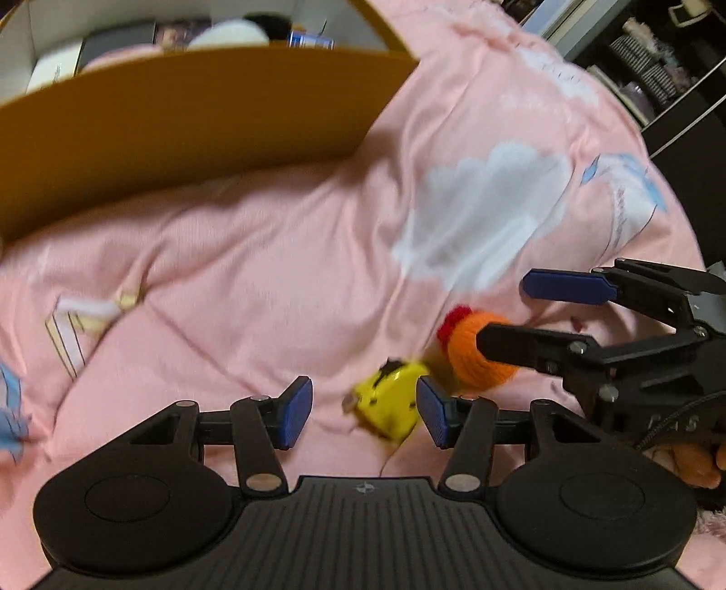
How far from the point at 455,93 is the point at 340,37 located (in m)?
0.111

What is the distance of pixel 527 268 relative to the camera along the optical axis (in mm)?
197

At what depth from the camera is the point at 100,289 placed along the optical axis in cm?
14.7

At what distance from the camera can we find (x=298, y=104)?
0.181m

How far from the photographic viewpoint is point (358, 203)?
0.245 m

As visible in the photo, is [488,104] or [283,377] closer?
[283,377]

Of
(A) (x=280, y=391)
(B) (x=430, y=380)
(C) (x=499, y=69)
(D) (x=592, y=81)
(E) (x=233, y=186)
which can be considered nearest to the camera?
(B) (x=430, y=380)

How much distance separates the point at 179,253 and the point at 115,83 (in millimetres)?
106

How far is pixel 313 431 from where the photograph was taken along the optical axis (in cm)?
18.8

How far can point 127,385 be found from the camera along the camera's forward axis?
14.1 centimetres

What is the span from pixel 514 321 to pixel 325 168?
18.1 centimetres

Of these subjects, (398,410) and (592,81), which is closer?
(398,410)

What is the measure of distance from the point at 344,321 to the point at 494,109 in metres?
0.196

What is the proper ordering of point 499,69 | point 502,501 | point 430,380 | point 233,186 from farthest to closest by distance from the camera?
point 499,69
point 233,186
point 430,380
point 502,501

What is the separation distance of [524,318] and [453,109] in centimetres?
16.3

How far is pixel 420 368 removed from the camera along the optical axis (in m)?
0.214

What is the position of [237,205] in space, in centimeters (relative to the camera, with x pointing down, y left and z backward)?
(-6.3, 8.2, -20.1)

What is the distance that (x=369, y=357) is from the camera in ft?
0.735

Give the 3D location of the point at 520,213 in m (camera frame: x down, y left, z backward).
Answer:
(-0.064, -0.111, -0.218)

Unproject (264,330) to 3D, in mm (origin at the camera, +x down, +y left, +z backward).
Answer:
(16, 57, -186)

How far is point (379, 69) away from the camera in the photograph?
175 mm

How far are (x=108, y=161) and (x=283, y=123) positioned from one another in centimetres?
11.4

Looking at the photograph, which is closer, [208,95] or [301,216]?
[208,95]
